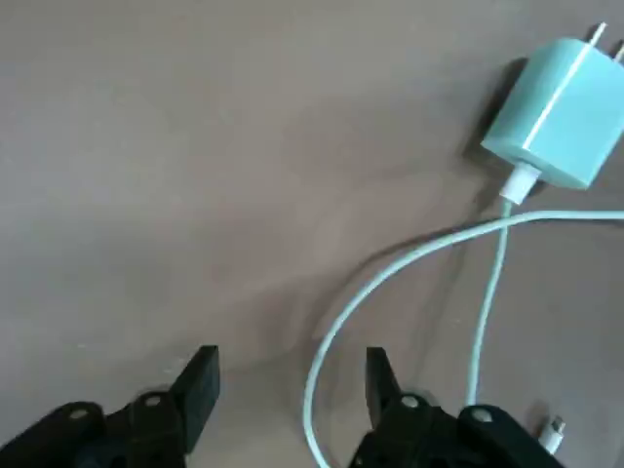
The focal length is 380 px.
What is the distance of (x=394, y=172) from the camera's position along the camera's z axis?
166 mm

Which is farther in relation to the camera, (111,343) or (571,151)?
(111,343)

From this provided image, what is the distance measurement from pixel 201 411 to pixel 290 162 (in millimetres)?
101

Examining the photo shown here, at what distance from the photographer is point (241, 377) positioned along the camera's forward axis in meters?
0.184

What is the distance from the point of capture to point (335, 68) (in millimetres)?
155

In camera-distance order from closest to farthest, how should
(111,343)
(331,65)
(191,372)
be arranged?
(191,372), (331,65), (111,343)

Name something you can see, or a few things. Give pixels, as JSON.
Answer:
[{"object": "cable", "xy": [386, 272]}]

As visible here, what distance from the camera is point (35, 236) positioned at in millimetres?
162

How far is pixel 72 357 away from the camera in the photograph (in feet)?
0.578

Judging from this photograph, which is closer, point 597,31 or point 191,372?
point 191,372

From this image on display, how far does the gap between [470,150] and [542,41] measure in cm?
5.2

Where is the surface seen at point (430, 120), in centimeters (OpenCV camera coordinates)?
(5.0, -5.1, 16.2)

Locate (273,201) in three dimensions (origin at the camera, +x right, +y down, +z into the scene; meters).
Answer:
(-0.018, -0.017, 0.166)

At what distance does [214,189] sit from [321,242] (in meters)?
0.052

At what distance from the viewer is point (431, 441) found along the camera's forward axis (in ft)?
0.305

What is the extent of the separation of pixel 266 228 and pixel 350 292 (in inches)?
1.95

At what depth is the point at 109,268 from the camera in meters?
0.168

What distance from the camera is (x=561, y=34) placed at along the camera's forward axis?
0.157 metres
